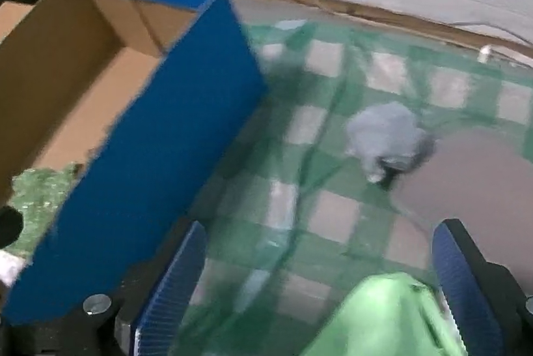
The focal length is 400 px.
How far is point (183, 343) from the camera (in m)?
0.23
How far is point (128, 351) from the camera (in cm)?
6.4
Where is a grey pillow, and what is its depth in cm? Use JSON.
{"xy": [524, 225], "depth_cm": 23.4}
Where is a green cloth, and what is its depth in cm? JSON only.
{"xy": [296, 223], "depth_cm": 28.3}
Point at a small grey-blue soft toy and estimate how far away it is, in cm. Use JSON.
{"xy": [383, 134], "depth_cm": 26.9}
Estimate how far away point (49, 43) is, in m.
0.34
